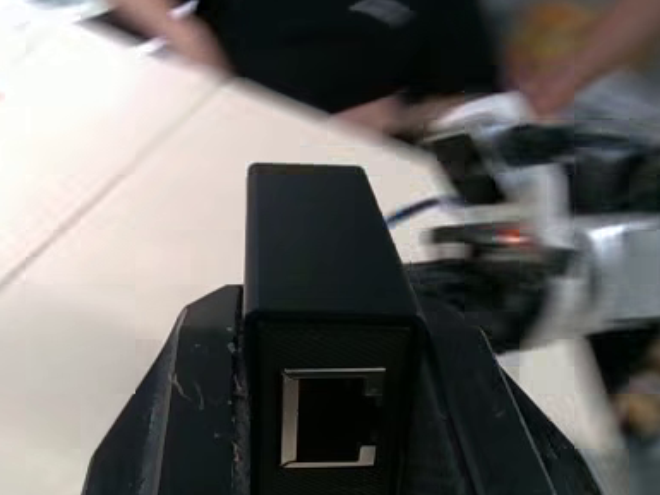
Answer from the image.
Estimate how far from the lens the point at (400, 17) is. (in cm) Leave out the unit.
109.4
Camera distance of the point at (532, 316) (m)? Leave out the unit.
0.321
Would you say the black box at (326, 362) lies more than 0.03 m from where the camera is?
Yep.
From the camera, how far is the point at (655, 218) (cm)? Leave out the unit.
33.2
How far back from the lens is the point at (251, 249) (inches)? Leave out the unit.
3.5
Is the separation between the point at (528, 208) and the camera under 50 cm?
Yep.
